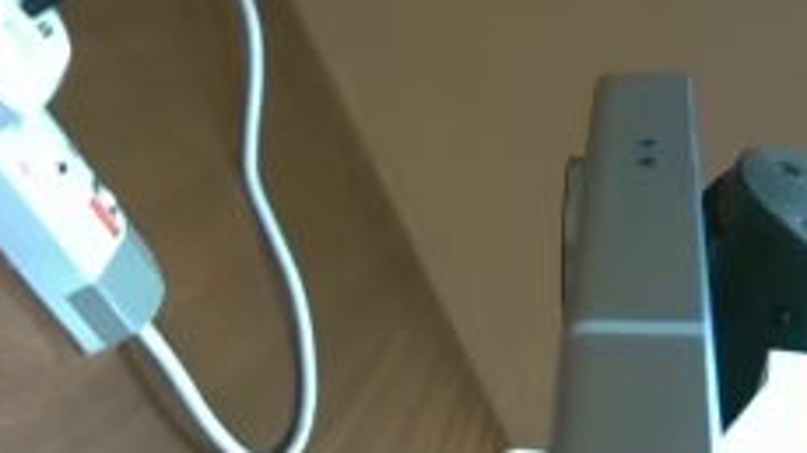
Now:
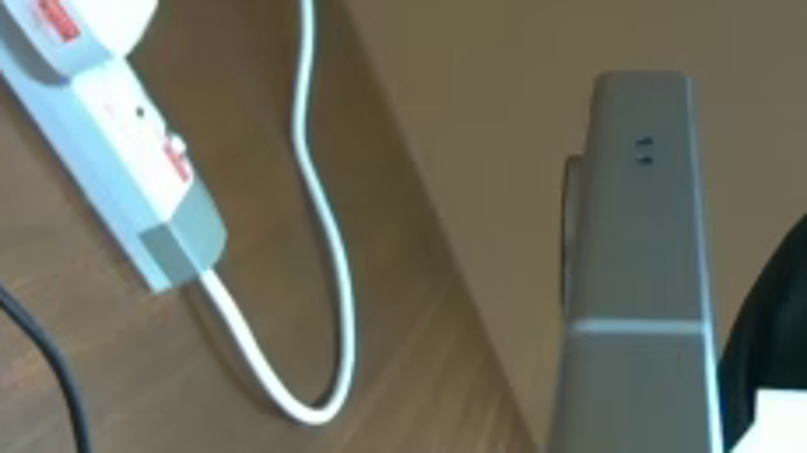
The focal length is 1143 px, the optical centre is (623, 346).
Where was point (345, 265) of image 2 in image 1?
[304, 301]
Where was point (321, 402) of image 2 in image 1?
[279, 450]
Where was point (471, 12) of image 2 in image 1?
[432, 28]
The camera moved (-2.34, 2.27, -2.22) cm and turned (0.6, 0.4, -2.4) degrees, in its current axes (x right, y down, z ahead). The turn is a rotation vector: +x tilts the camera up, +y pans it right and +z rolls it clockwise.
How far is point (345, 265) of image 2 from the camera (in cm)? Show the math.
Same point in image 1: (304, 301)
Lens distortion: small
Without the rotation = (304, 301) rotated by (-0.6, -0.4, 2.4) degrees = (297, 299)
Disparity in x = 297 - 345 = -48 px
Pixels from centre = 297 - 623 = -326 px
Depth = (focal length · move right - pixels from centre · move ahead) / disparity = (1143 · (-2.34) - (-326) · (-2.22)) / (-48) = (-2674.62 - 723.72) / (-48) = -3398.34 / (-48) = 70.8 cm
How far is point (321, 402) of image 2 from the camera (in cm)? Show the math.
Same point in image 1: (279, 450)
Lens distortion: small
Without the rotation = (279, 450) rotated by (-0.6, -0.4, 2.4) degrees = (266, 448)
Disparity in x = 266 - 321 = -55 px
Pixels from centre = 266 - 623 = -357 px
Depth = (focal length · move right - pixels from centre · move ahead) / disparity = (1143 · (-2.34) - (-357) · (-2.22)) / (-55) = (-2674.62 - 792.54) / (-55) = -3467.16 / (-55) = 63.0 cm
